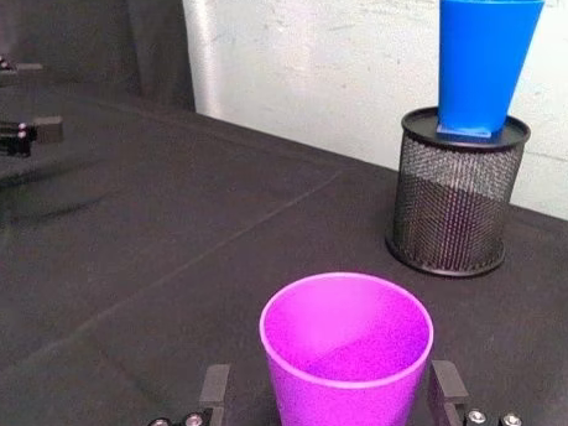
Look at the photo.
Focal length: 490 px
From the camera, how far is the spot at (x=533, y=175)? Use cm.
66.9
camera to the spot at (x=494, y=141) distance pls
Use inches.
12.1
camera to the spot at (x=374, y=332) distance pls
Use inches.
8.3
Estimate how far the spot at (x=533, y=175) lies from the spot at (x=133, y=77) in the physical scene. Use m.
0.707
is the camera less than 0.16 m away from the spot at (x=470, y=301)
Nope.
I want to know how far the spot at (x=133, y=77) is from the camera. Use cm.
92.0
